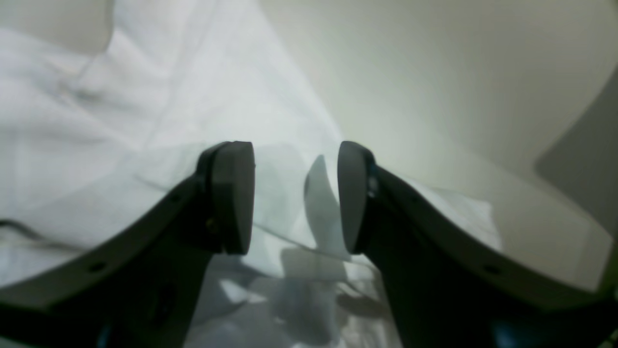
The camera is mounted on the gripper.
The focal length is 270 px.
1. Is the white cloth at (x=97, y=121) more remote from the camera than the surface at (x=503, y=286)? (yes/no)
yes
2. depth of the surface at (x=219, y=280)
around 5.5 in
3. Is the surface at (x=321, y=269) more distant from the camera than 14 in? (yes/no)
no
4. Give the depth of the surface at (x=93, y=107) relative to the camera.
around 4.6 in
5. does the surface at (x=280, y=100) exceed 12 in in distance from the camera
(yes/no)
no
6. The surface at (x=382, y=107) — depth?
around 6.4 in
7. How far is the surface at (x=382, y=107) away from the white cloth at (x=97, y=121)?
around 5.8 in
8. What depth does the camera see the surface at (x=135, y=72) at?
around 4.8 in
